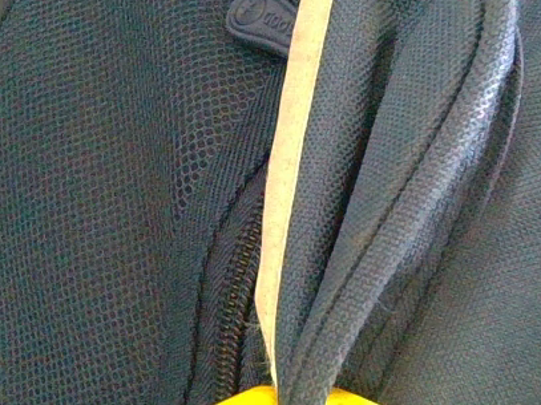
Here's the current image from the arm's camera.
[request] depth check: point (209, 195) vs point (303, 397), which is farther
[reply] Point (209, 195)
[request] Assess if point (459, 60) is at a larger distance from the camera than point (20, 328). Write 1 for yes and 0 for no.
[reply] 0
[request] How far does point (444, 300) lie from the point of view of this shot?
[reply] ~9.4 centimetres
